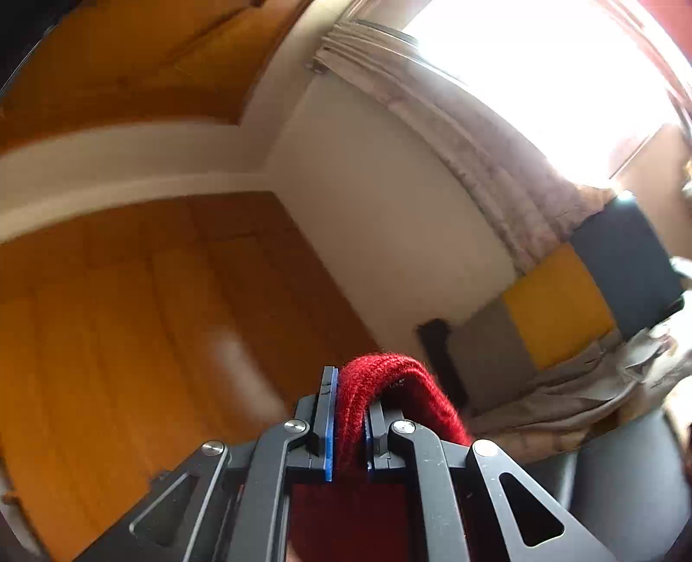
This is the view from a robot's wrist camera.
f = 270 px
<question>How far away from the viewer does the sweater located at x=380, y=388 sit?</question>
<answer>Maybe 9.6 centimeters.</answer>
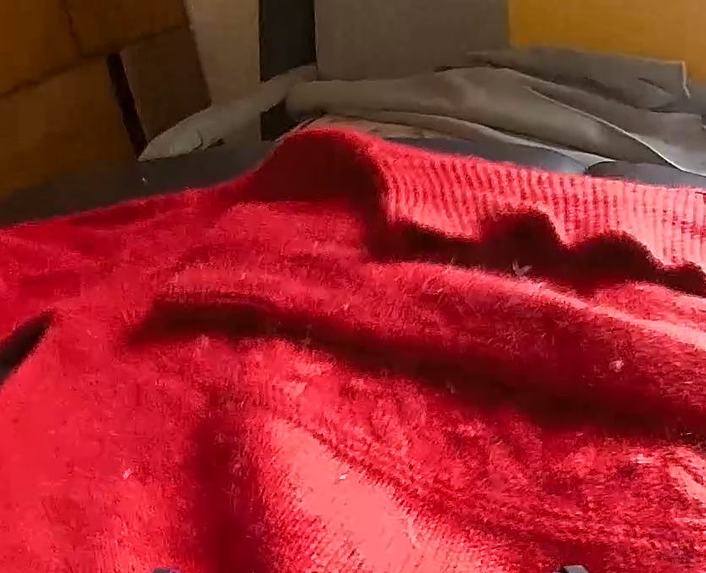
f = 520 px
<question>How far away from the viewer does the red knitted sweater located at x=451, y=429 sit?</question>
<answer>Maybe 14.4 centimeters.</answer>
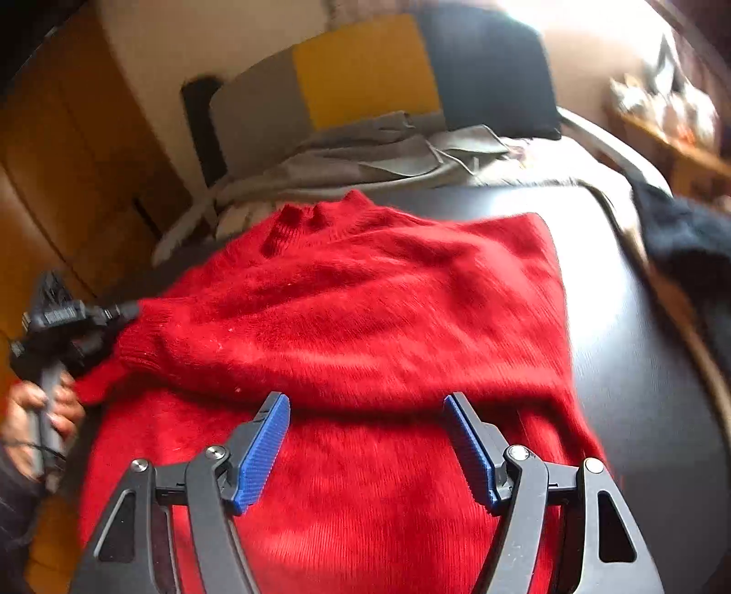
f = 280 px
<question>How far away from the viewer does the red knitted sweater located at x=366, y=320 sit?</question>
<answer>Maybe 19.1 centimeters.</answer>
